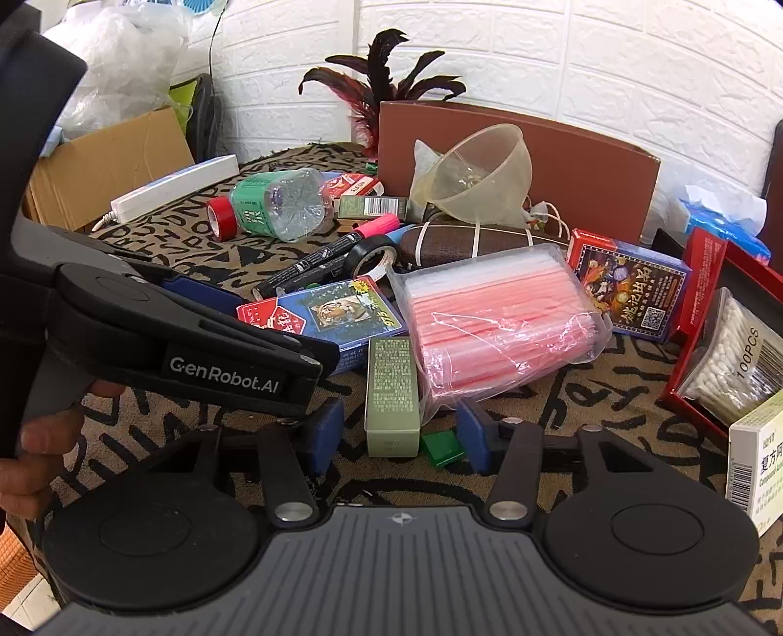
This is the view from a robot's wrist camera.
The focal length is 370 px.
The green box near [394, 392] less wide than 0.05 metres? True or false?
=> True
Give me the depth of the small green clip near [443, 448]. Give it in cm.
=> Estimated at 15.2 centimetres.
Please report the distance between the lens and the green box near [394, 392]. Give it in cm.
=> It's 15.9 centimetres away.
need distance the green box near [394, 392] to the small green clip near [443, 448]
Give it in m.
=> Roughly 0.033 metres in a straight line.
